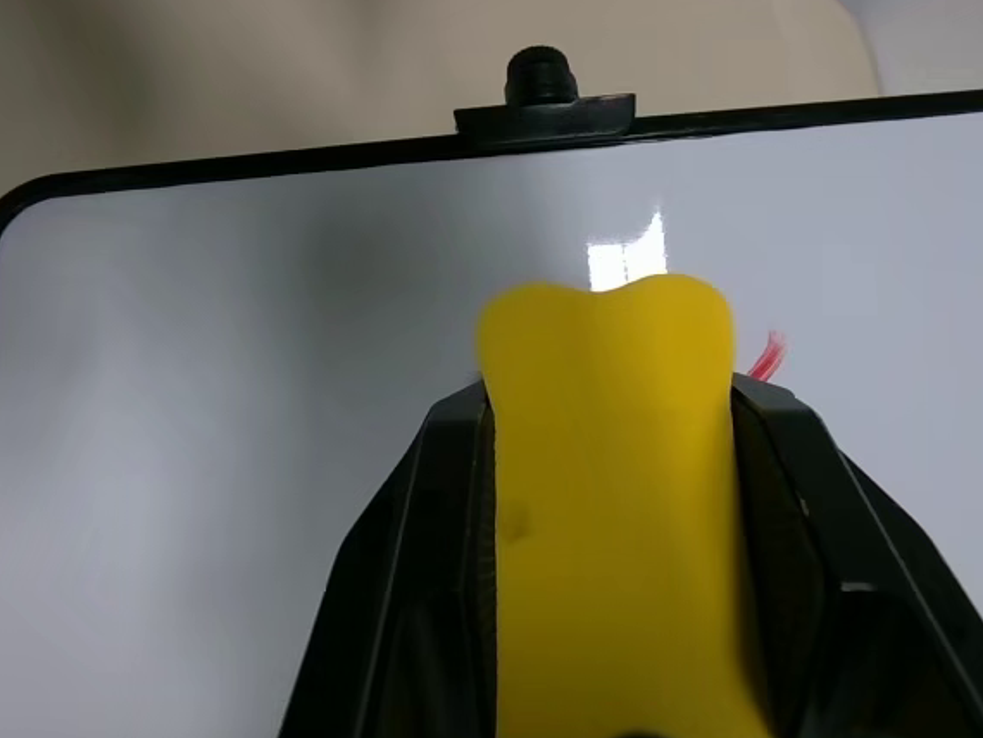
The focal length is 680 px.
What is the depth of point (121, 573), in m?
0.096
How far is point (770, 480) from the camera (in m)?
0.078
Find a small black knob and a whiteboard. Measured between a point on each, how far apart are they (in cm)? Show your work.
Small black knob: at (540, 80), depth ~ 11.5 cm
Whiteboard: at (226, 356), depth ~ 10.5 cm
Difference in the image plane ~ 6.7 cm
Depth difference = 11.5 - 10.5 = 1.0 cm
Total distance = sqrt(difference in the image plane**2 + depth difference**2) = sqrt(6.7**2 + 1.0**2) = 6.8 cm
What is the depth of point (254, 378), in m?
0.105
